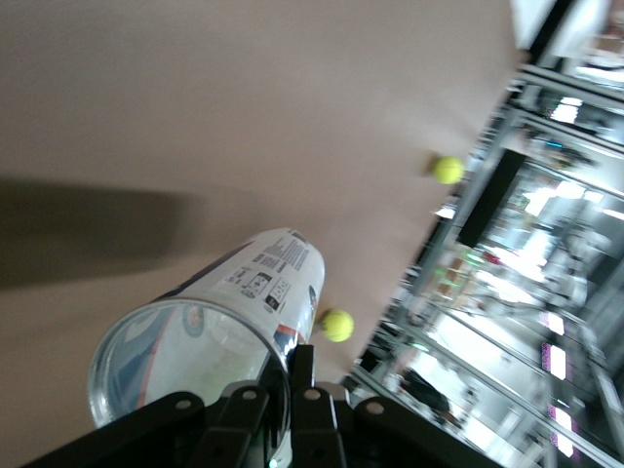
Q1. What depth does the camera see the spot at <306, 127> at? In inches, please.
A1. 16.4 in

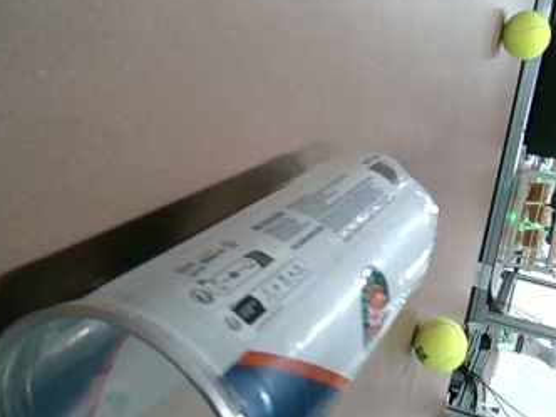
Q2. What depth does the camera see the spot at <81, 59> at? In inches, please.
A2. 6.7 in

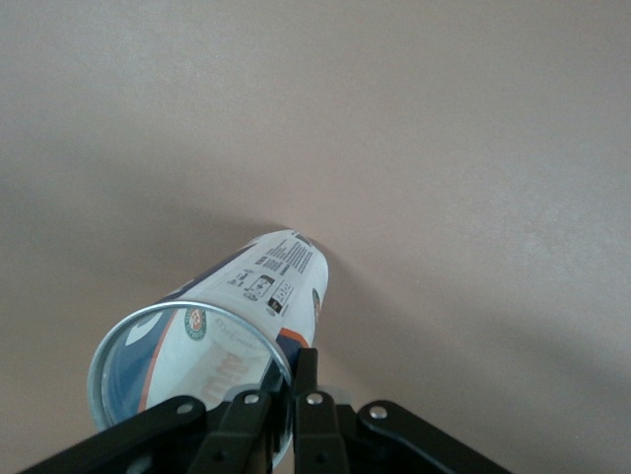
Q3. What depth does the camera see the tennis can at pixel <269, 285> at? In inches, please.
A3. 6.9 in

